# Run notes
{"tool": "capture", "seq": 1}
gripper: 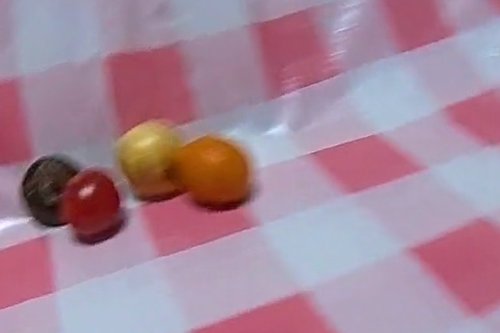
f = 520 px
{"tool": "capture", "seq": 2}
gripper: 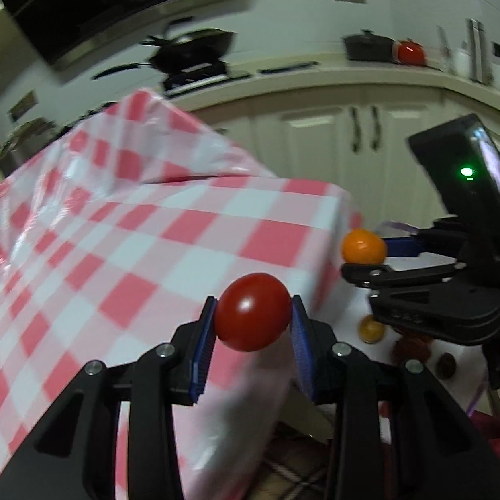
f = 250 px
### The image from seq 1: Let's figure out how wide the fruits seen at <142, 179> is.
3.5 centimeters

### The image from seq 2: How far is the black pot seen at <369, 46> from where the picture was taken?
66.0 centimeters

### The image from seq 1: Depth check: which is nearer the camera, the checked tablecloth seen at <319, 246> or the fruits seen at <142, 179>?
The checked tablecloth

